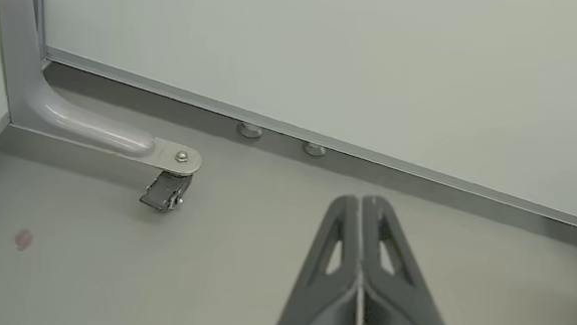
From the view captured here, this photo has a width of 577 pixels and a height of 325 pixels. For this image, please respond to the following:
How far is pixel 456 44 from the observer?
0.601 m

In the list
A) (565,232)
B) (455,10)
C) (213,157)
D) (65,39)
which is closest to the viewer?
(455,10)

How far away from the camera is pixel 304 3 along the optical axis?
59.1 centimetres

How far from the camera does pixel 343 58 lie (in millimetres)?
634

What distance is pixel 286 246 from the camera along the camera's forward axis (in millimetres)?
661

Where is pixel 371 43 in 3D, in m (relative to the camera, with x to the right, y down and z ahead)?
(0.106, -0.150, 0.616)

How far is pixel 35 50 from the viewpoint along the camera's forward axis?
1.756ft

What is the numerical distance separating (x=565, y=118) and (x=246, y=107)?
17.70 inches

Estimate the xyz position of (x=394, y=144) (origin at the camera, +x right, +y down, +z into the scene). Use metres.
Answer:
(0.159, -0.028, 0.717)

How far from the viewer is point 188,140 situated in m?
0.750

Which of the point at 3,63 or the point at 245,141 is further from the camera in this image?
the point at 245,141

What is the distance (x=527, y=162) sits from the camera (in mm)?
712

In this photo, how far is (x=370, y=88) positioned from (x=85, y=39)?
1.220 feet

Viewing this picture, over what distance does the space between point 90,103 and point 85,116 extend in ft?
0.548

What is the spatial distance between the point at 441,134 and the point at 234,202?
0.312 metres

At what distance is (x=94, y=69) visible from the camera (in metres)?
0.691

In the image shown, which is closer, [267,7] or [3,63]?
[3,63]

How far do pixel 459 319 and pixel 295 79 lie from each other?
40.1cm

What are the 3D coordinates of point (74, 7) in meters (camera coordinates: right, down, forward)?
(-0.257, -0.188, 0.630)

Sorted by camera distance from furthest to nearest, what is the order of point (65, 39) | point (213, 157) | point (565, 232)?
point (565, 232) → point (213, 157) → point (65, 39)

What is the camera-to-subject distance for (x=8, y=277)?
53.4cm

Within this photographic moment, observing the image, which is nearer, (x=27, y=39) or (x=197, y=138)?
(x=27, y=39)

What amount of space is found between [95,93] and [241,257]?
33.8cm
